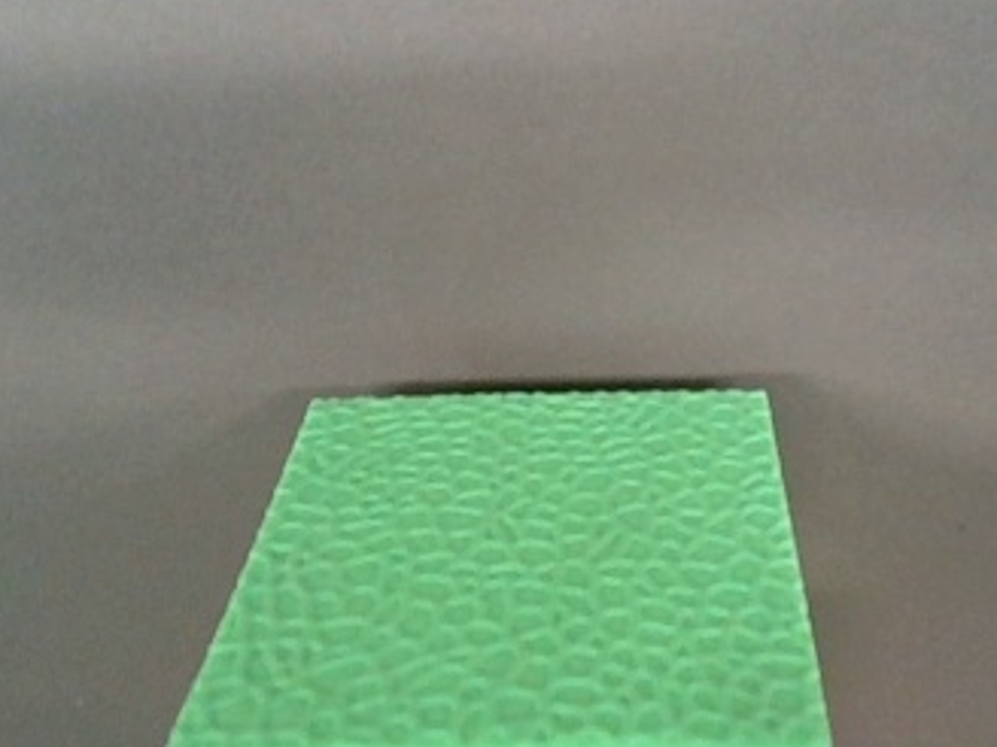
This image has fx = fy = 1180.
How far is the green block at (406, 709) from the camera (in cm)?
10.7
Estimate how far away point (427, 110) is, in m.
0.155
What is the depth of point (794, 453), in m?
0.172
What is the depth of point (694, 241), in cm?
16.2
